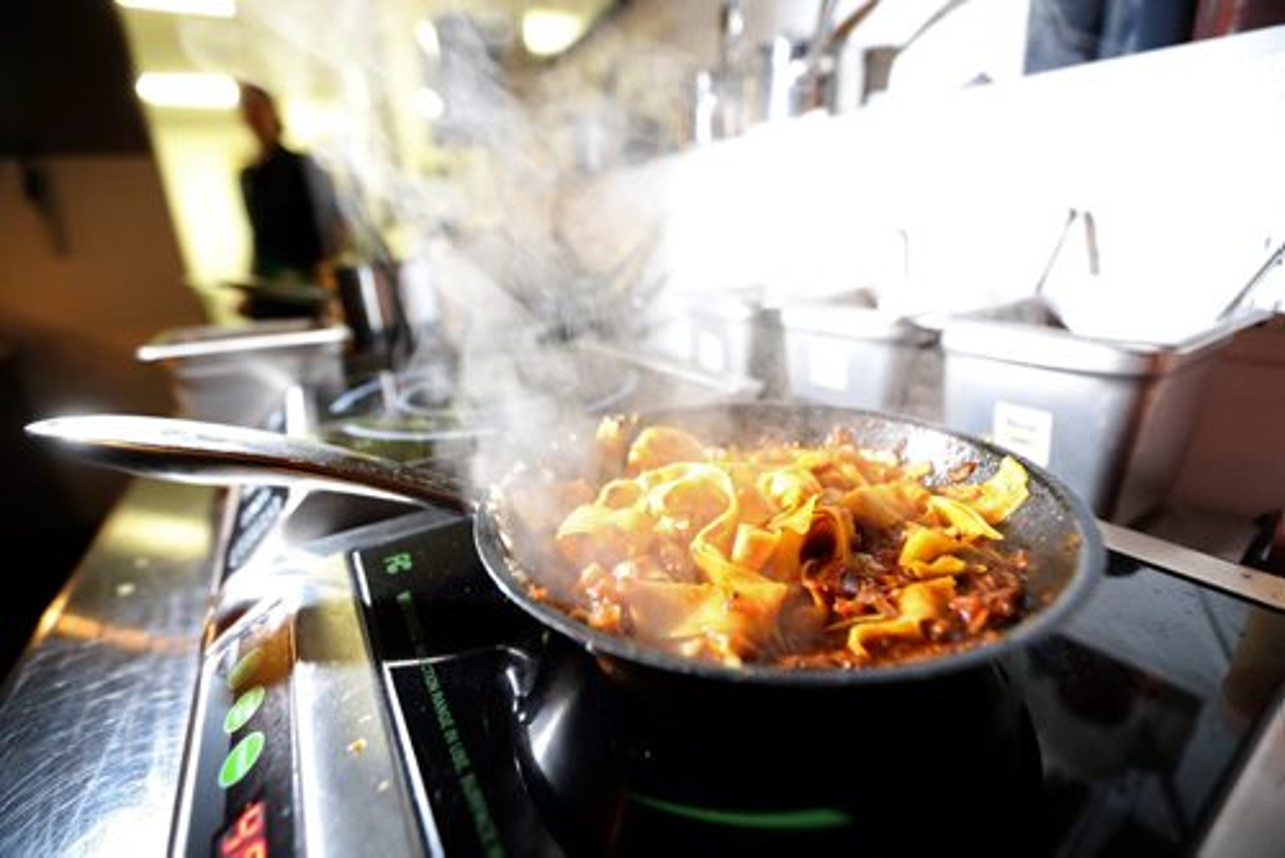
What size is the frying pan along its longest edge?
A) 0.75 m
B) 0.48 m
B

